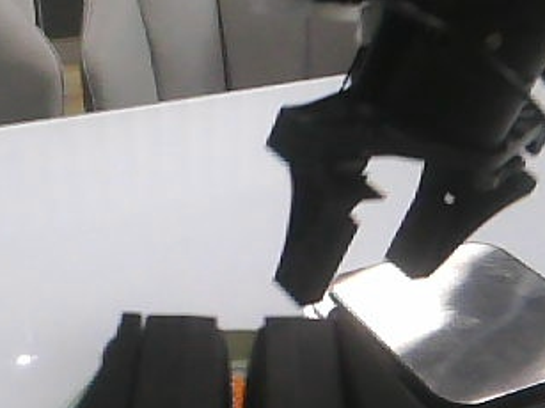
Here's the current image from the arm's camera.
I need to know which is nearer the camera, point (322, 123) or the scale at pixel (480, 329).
point (322, 123)

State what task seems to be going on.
Possibly handling a shiny metal object

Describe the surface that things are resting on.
It is a smooth, glossy white tabletop.

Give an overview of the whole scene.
A black robotic gripper or arm with angular fingers reaches down from the upper right over a glossy white surface, near a shiny silver object with rounded corners. The dark jaws of another gripper are at the bottom edge, with something orange partly visible between them. Behind the table are light grey, padded-looking shapes that may be seats.

